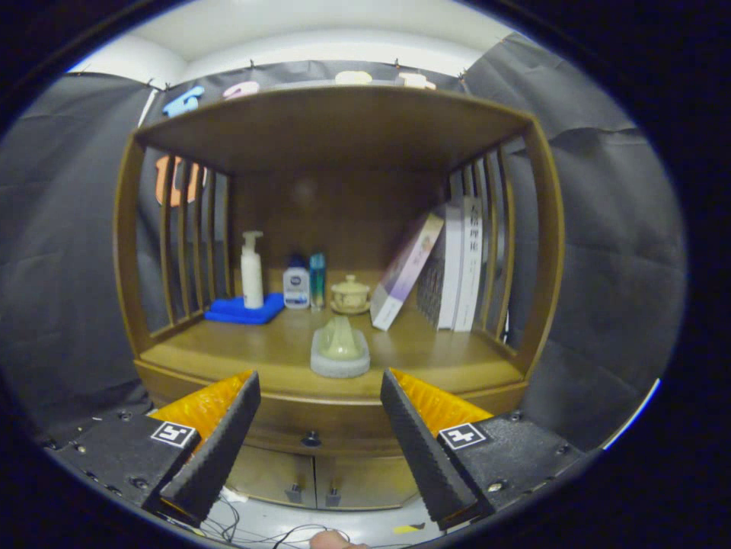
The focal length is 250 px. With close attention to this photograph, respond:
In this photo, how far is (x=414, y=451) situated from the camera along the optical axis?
0.076 meters

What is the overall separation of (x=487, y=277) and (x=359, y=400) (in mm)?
300

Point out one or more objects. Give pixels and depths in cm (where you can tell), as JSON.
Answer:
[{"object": "lidded ceramic cup", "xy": [350, 294], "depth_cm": 49.5}, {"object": "white pump bottle", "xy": [250, 271], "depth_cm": 47.8}, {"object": "small dark knob", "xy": [311, 439], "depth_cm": 21.6}, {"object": "brown wooden cabinet", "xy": [549, 252]}, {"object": "open countertop", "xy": [256, 354], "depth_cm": 30.3}, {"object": "blue cloth", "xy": [241, 314], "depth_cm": 42.1}]

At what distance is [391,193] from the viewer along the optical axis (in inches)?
20.98

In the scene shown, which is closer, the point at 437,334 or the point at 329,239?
the point at 437,334

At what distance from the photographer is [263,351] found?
0.316 meters

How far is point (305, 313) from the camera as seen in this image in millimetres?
505

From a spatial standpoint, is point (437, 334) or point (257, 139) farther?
point (437, 334)

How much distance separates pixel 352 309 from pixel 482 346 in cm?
27.3

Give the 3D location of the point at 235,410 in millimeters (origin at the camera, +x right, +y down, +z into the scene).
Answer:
(-57, 73, 85)

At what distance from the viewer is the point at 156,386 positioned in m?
0.208

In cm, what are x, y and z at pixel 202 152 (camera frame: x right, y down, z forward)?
(-27.5, -25.4, 31.0)

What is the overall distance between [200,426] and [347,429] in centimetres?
20.9

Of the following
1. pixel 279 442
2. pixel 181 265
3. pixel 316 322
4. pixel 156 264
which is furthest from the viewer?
pixel 156 264

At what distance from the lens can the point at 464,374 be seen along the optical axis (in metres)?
0.270

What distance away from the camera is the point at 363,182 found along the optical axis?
52.6 cm

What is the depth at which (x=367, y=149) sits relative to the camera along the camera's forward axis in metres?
0.386
